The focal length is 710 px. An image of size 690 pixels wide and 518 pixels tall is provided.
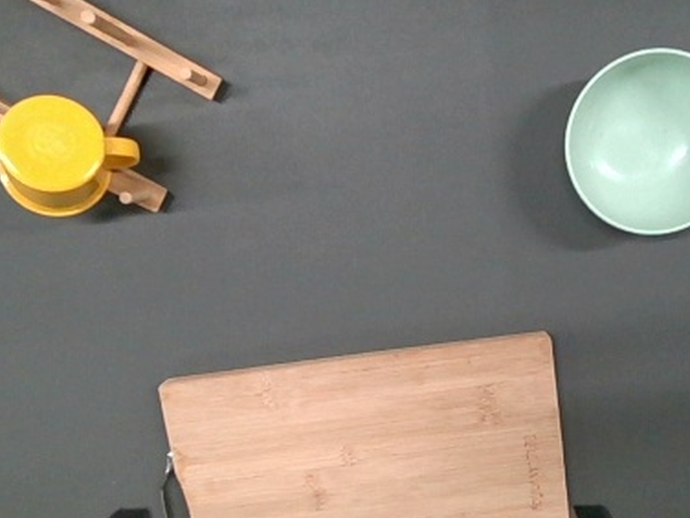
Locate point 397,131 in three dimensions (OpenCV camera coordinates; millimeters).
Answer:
(43, -103, 579)

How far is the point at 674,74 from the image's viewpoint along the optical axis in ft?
1.710

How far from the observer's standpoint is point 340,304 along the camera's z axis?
1.971ft

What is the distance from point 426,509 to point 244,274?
254 mm

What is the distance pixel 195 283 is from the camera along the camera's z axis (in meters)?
0.610

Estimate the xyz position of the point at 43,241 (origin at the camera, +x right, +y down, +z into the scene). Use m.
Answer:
(-0.250, -0.014, 0.617)

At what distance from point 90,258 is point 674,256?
1.599 ft

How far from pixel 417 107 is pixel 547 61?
4.34 inches

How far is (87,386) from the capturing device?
2.068ft

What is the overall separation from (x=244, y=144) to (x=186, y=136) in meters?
0.048

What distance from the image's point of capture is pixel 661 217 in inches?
20.95

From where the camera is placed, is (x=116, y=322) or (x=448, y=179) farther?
(x=116, y=322)

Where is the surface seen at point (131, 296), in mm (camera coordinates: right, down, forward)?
(-179, 32, 616)

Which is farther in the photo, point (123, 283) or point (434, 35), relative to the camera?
point (123, 283)

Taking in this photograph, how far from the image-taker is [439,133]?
57.6cm

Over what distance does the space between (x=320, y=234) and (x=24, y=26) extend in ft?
0.938

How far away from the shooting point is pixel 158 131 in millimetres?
596

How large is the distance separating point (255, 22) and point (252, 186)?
5.08 inches

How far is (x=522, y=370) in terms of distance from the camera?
578 mm

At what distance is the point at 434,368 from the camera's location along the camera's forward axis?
58.5 cm

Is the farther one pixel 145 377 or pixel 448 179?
pixel 145 377
